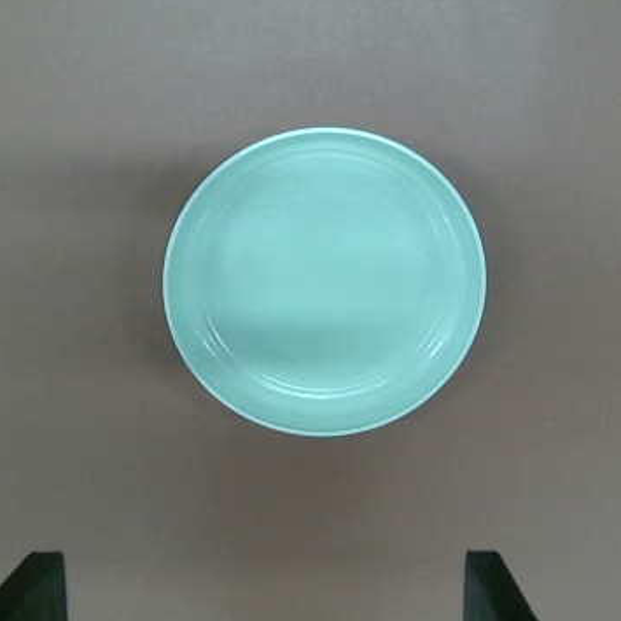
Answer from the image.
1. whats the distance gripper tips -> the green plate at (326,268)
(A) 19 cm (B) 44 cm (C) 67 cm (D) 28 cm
D
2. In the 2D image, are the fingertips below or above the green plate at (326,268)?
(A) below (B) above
A
